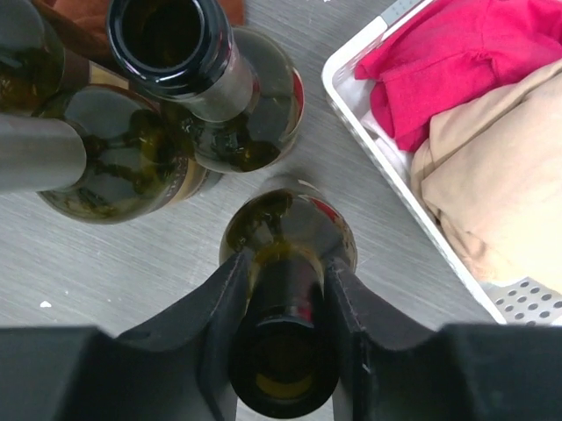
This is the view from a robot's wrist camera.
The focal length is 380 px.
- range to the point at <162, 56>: 9.3 centimetres
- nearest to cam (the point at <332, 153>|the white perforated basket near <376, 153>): The white perforated basket near <376, 153>
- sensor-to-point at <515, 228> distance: 29.4 centimetres
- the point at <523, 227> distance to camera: 29.6 centimetres
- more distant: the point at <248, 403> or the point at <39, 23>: The point at <39, 23>
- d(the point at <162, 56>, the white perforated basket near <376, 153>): 22.6 centimetres
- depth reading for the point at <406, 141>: 32.1 centimetres
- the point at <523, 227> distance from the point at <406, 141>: 11.6 centimetres
